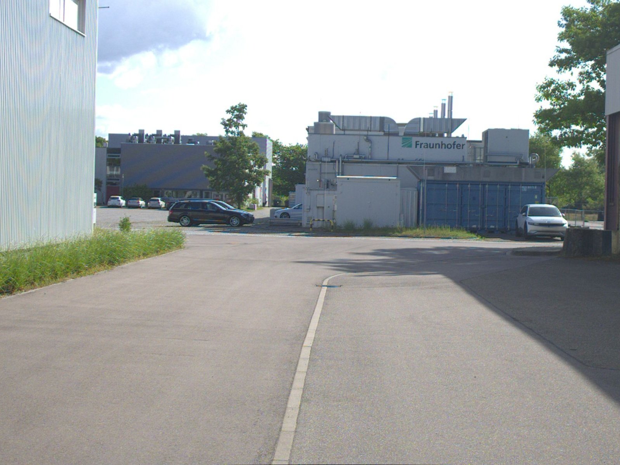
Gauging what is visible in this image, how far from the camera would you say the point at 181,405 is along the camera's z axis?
32.0ft

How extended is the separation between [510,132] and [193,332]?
2277 inches

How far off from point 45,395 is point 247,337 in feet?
16.3

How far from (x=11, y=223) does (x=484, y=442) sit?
2028 cm

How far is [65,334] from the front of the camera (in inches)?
552

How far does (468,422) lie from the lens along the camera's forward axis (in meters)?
9.21

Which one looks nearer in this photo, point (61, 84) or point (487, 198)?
point (61, 84)

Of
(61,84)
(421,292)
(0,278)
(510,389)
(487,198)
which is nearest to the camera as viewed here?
(510,389)

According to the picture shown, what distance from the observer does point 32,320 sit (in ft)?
50.4

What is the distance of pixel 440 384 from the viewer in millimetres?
11201

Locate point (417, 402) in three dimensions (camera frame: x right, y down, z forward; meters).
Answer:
(0.83, 1.30, 10.24)

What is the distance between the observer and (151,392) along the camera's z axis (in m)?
10.5

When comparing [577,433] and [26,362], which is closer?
[577,433]

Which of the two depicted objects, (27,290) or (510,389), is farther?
(27,290)

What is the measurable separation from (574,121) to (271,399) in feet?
124

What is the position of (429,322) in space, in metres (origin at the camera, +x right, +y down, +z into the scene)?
(1.52, 1.14, 16.84)

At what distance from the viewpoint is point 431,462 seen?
26.0 ft

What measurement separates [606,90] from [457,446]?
121ft

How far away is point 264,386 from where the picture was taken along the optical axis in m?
11.0

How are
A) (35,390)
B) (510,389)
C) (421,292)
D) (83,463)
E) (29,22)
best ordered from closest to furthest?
(83,463) < (35,390) < (510,389) < (421,292) < (29,22)

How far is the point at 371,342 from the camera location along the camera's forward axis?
567 inches

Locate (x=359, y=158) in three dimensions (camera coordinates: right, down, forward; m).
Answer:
(2.67, -3.95, 71.55)

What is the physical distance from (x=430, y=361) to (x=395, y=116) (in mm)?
59764
